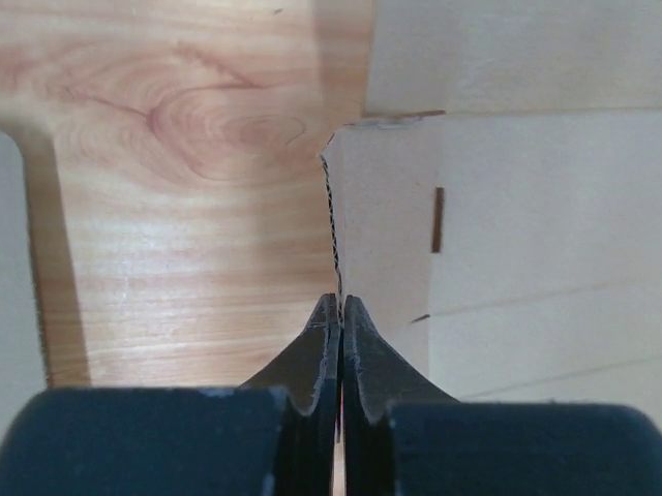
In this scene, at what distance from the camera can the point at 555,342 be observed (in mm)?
235

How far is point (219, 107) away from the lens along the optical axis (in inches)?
7.23

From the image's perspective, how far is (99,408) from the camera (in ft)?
0.109

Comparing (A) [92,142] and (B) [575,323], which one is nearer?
(A) [92,142]

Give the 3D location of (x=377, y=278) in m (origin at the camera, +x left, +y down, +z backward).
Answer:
(-0.021, 0.014, -0.206)

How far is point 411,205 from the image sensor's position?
0.202 meters

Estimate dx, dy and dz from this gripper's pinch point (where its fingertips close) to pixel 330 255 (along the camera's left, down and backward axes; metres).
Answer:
(0.004, -0.015, -0.056)

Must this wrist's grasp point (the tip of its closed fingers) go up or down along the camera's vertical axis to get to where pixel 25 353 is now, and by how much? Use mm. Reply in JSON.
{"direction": "down", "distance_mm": 25}

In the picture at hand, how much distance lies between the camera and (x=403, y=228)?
20.4cm

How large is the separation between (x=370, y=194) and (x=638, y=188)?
0.475 ft

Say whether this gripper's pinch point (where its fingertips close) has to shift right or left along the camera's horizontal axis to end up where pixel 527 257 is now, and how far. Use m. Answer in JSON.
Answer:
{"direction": "right", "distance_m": 0.095}

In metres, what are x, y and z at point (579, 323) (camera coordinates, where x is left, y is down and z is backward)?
(-0.135, 0.041, -0.236)

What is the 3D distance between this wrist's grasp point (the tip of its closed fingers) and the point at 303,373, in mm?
66

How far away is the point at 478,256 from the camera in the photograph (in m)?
0.215

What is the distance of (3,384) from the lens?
189mm

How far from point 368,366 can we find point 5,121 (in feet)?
0.553

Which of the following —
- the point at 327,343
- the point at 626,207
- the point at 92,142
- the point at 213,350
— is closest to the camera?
the point at 327,343

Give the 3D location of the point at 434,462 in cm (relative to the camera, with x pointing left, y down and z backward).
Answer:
(-0.7, 1.5, -3.0)

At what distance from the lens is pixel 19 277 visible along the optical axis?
181 millimetres

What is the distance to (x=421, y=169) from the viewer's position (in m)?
0.201

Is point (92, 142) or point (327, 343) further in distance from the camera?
point (92, 142)

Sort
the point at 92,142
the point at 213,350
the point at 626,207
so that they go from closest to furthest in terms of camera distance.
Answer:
the point at 92,142
the point at 213,350
the point at 626,207

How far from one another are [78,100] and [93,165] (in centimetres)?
2.5

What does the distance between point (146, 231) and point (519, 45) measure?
18.2 cm

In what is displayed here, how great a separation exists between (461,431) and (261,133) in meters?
0.173

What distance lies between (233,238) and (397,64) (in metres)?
0.103

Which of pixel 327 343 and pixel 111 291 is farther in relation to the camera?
pixel 111 291
